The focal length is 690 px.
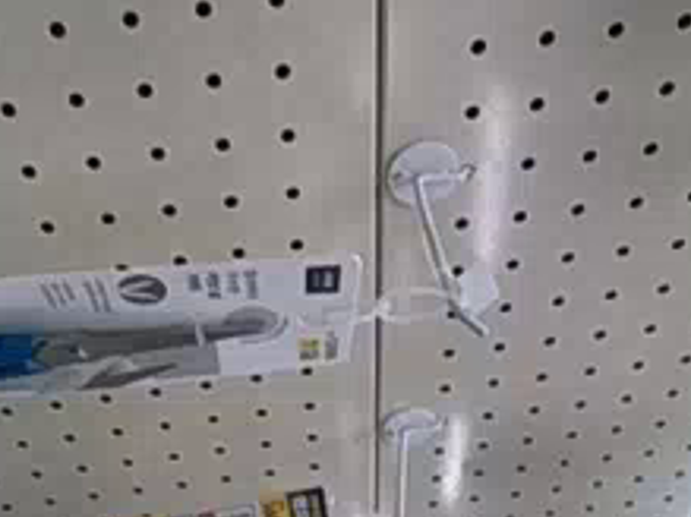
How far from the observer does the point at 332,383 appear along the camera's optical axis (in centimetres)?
39.5

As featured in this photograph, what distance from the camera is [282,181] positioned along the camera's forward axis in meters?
0.316

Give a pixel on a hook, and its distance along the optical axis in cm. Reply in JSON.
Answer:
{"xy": [433, 244], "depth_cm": 29.3}

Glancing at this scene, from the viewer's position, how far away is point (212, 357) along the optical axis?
26.0 centimetres

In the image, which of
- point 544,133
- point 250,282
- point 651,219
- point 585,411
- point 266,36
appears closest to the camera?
point 250,282

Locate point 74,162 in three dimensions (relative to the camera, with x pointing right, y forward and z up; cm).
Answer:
(-12.0, 29.0, 4.3)

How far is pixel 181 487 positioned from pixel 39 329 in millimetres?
230

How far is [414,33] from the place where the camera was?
0.956 feet

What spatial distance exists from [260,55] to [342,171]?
0.066 m

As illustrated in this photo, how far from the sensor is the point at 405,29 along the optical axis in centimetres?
29.0

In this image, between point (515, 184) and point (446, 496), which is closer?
point (515, 184)

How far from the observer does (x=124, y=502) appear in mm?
425

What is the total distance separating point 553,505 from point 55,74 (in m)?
0.436

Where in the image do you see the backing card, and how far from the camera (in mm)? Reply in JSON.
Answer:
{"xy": [332, 301], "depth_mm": 246}

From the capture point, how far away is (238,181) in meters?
0.311

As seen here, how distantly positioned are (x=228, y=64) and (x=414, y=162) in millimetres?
95

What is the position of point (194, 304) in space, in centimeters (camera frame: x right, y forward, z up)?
(-5.4, 23.5, -1.6)

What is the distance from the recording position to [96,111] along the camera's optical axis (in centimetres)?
28.0

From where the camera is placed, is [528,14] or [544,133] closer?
[528,14]
